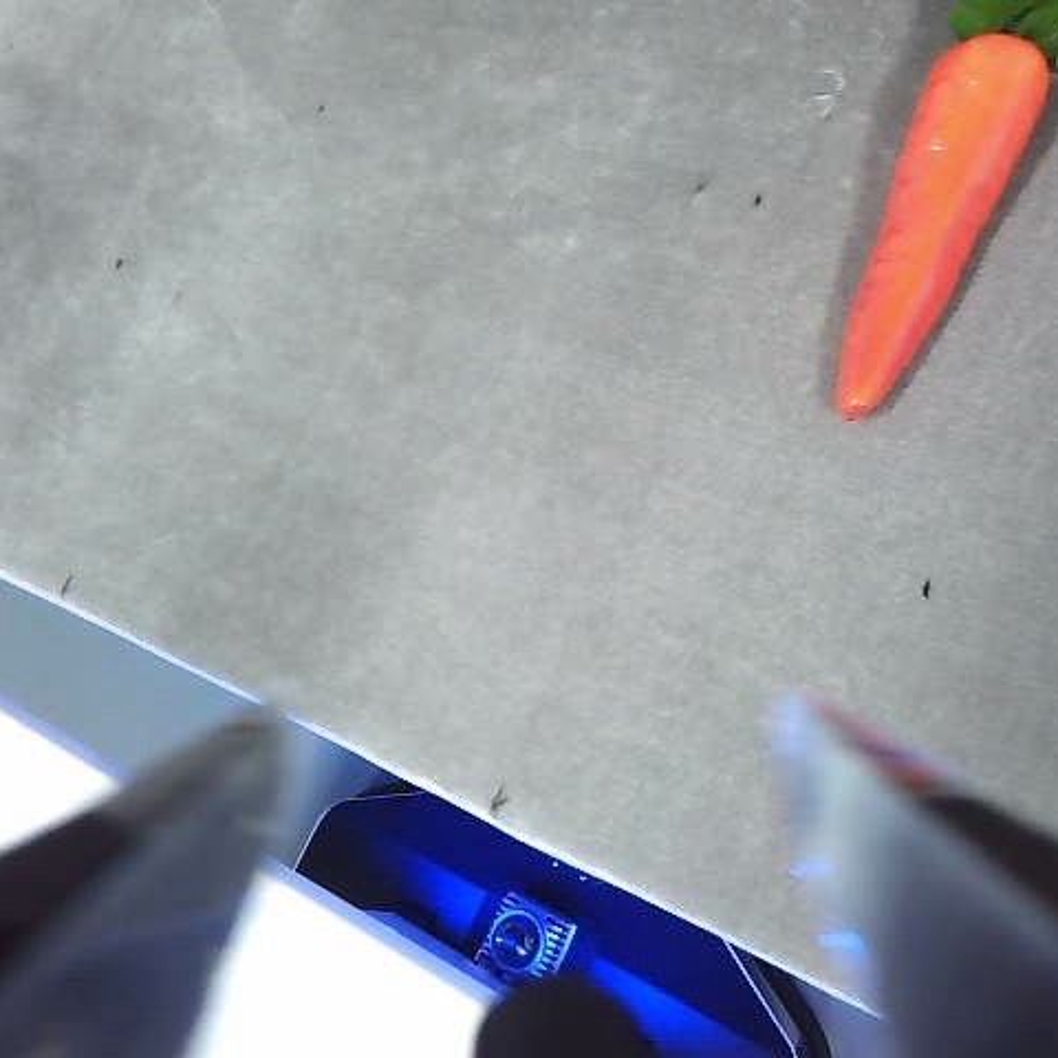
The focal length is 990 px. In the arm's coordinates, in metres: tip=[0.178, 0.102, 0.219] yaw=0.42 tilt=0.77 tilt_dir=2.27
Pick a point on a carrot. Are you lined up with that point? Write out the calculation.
Carrot: at (988, 87)
Where the gripper would land if it went straight down: (706, 830)
Offset right in the image ≈ 0.113 m
Offset up in the image ≈ 0.240 m
Image right, in the arm's axes = (cos(yaw), sin(yaw)) = (cos(0.42), sin(0.42)) = (0.913, 0.408)
Image up, in the arm's axes = (-sin(yaw), cos(yaw)) = (-0.408, 0.913)
Move = offset right × image right + offset up × image up = 0.113 × (0.913, 0.408) + 0.240 × (-0.408, 0.913) = (0.005, 0.265) m
Target = tip + move = (0.178, 0.102) + (0.005, 0.265) = (0.183, 0.367) m
Distance to move = √(0.005² + 0.265²) = 0.265 m
Lined up (within 0.02 m)? 0.265 ≥ 0.02, so no
